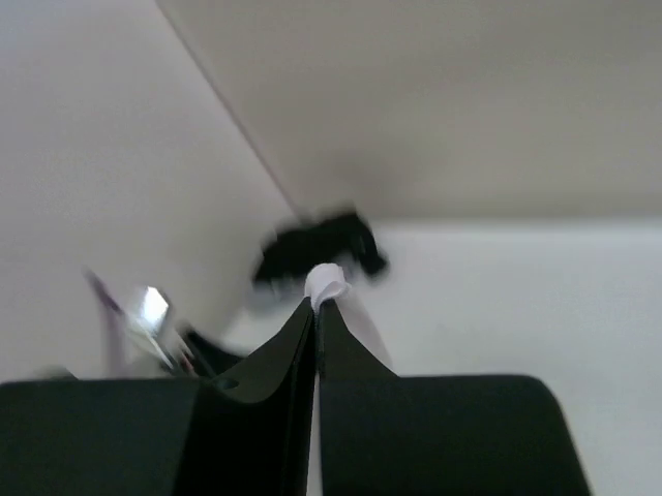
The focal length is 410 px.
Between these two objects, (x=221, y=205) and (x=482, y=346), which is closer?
(x=482, y=346)

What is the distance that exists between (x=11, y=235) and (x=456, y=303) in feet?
2.151

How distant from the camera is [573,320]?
489mm

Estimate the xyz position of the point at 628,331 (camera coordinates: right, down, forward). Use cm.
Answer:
(33.1, 8.9, 45.0)

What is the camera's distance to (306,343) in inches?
4.09

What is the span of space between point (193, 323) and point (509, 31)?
72.6cm

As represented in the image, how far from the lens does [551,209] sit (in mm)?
617

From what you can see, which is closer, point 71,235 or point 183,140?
point 71,235

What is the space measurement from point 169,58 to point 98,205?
30.3cm

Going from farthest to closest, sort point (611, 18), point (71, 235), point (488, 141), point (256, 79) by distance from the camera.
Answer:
point (256, 79) → point (71, 235) → point (488, 141) → point (611, 18)

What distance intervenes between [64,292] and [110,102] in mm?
322

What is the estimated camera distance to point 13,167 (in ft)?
1.911

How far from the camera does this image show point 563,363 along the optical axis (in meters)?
0.460

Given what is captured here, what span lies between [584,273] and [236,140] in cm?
69.3

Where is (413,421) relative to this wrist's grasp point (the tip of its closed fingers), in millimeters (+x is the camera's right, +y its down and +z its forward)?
(11, -6, -118)

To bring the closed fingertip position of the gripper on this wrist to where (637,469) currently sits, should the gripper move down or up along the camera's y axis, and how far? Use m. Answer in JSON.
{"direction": "down", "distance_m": 0.177}

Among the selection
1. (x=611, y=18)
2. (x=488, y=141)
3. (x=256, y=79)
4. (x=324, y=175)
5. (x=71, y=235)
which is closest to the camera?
(x=611, y=18)

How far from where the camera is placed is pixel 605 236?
1.823 ft

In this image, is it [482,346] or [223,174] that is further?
[223,174]

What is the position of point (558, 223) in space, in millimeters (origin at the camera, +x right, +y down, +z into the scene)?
(341, -42, 611)

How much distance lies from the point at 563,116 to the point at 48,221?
745 millimetres

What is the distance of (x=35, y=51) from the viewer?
0.593m

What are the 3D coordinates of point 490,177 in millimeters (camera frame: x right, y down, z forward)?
(246, -116, 631)

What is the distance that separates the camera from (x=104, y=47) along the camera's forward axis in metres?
0.664

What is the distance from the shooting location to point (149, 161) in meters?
0.733

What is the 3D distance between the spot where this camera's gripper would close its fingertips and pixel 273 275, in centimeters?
65.6

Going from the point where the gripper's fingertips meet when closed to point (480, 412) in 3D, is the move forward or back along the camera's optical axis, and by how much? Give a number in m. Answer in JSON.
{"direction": "back", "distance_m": 0.117}
